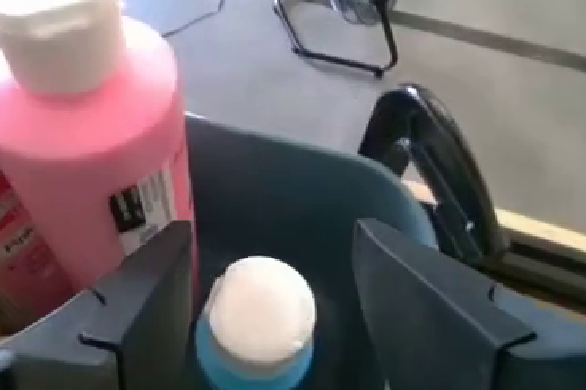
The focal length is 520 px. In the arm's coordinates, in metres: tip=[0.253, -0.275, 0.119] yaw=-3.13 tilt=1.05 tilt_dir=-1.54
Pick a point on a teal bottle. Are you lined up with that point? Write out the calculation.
Teal bottle: at (255, 330)
Spot straight below the gripper: (279, 281)
Offset right in the picture ≈ -0.006 m
Offset up in the picture ≈ -0.012 m
Picture right, in the arm's axes = (cos(yaw), sin(yaw)) = (cos(-3.13), sin(-3.13)) = (-1.000, -0.012)
Picture up, in the arm's axes = (-sin(yaw), cos(yaw)) = (0.012, -1.000)
Move = offset right × picture right + offset up × picture up = -0.006 × (-1.000, -0.012) + (-0.012) × (0.012, -1.000) = (0.006, 0.012) m
New position = tip + move = (0.253, -0.275) + (0.006, 0.012) = (0.259, -0.263) m
Length of the move = √(0.006² + 0.012²) = 0.013 m
Lined up (within 0.02 m)? 0.013 < 0.02, so yes
